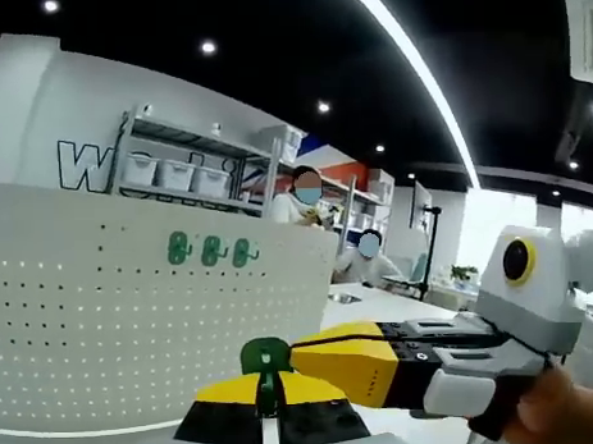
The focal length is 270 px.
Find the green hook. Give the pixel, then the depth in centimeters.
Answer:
(265, 358), 11.5 centimeters

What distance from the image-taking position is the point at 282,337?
0.49 m

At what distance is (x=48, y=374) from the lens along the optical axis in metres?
0.19

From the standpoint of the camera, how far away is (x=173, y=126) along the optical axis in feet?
6.56

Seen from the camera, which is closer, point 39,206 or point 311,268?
point 39,206

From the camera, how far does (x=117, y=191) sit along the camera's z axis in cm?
169.2

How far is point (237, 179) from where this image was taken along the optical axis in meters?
3.15

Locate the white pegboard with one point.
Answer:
(105,317)

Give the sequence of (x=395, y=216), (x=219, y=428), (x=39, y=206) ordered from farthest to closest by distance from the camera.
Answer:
(x=395, y=216)
(x=39, y=206)
(x=219, y=428)

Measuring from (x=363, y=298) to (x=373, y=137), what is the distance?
3.47 metres

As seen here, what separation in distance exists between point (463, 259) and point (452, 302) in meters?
2.69

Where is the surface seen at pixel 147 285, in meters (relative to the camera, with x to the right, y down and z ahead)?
(-0.190, 0.080, 0.304)

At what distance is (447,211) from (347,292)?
4.83m

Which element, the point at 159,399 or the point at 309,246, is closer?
the point at 159,399

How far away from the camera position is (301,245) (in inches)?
19.60

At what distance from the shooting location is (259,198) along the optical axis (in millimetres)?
3178

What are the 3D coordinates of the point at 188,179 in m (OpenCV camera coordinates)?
(-0.908, -0.375, 2.173)

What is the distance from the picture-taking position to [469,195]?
16.804 feet

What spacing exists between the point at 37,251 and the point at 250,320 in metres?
0.34
